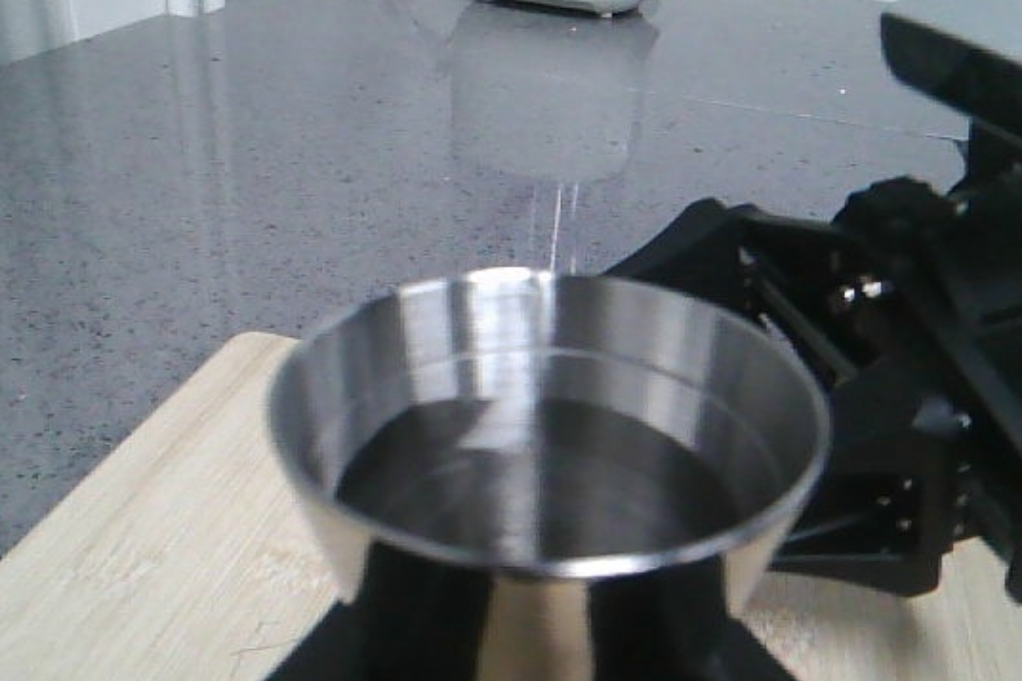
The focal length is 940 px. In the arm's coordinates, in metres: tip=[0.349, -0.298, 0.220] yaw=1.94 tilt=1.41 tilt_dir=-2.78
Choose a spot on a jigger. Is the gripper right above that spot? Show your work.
Jigger: pixel (553, 474)
Where the gripper would land: (527, 612)
Gap right in the picture ~ 0.001 m
Gap up in the picture ~ 0.001 m
Picture right, in the arm's axes = (cos(yaw), sin(yaw)) = (cos(1.94), sin(1.94)) = (-0.361, 0.933)
Picture up, in the arm's axes = (-sin(yaw), cos(yaw)) = (-0.933, -0.361)
Move = gap right * picture right + gap up * picture up = 0.001 * (-0.361, 0.933) + 0.001 * (-0.933, -0.361) = (-0.001, 0.001) m
Goal = tip + move = (0.349, -0.298) + (-0.001, 0.001) = (0.348, -0.297) m
Distance to move = sqrt((-0.001)**2 + 0.001**2) = 0.001 m
Lined up (within 0.02 m)? 0.001 < 0.02, so yes
